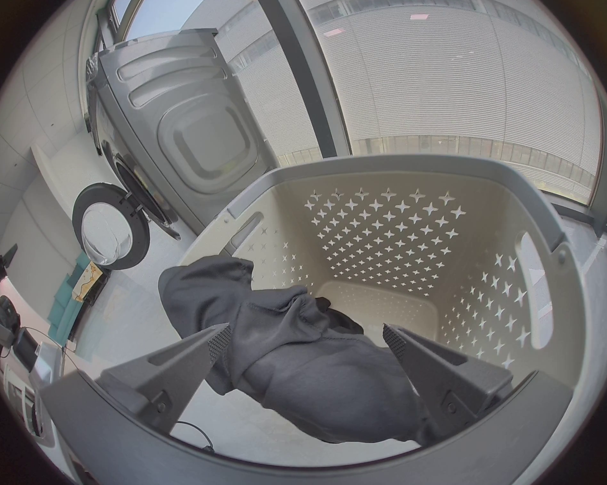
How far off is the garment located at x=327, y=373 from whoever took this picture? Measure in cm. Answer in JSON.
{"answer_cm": 8.3}

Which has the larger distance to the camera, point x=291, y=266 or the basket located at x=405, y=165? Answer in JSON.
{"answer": "point x=291, y=266"}

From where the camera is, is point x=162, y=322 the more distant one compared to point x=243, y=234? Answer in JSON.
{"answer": true}

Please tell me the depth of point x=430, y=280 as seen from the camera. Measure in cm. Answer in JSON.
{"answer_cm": 28.7}

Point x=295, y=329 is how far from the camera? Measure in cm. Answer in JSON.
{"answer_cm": 13.0}

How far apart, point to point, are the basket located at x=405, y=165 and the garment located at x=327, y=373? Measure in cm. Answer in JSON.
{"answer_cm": 22.9}

